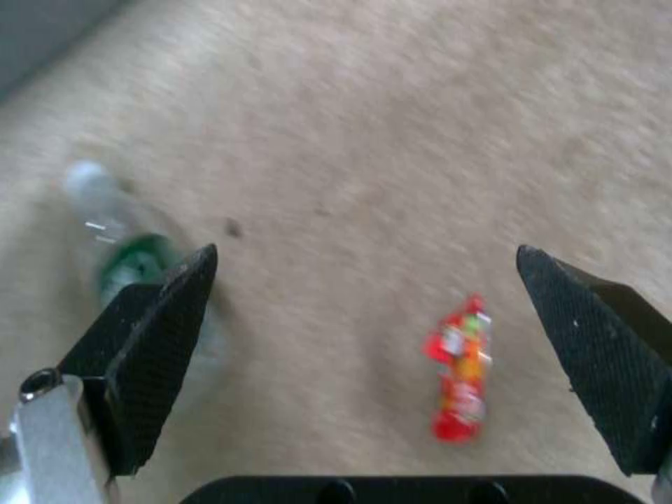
Estimate how far from the lens the spot at <593, 61> is. Answer: Approx. 267 mm
Could you work out the distance between the spot at <167, 87> and the spot at <394, 219>? Answer: Approx. 230 mm
Is the spot at <666, 120> further away from the camera than the spot at <77, 41>? (yes/no) Answer: No
